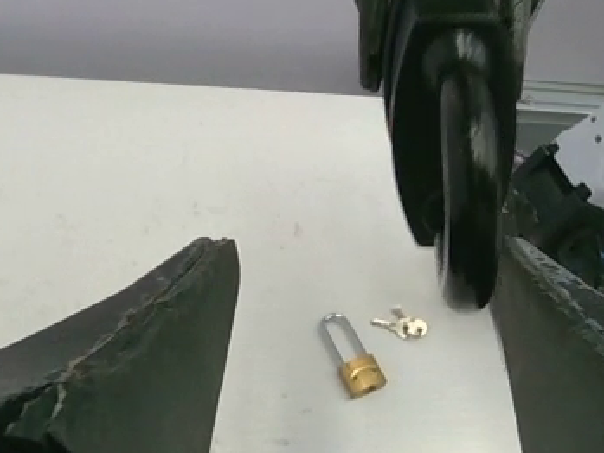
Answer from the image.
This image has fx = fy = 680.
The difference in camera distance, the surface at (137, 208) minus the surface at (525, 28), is 0.468 metres.
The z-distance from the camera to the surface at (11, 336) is 0.540 metres.
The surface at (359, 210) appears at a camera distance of 0.659 metres.
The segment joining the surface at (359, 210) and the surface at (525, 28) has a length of 0.497 metres.
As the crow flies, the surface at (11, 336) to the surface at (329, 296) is 0.249 metres.
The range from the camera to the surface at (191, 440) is 0.122 metres.
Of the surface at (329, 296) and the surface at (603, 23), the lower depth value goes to the surface at (329, 296).
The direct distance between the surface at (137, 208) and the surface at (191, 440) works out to 0.528 metres.
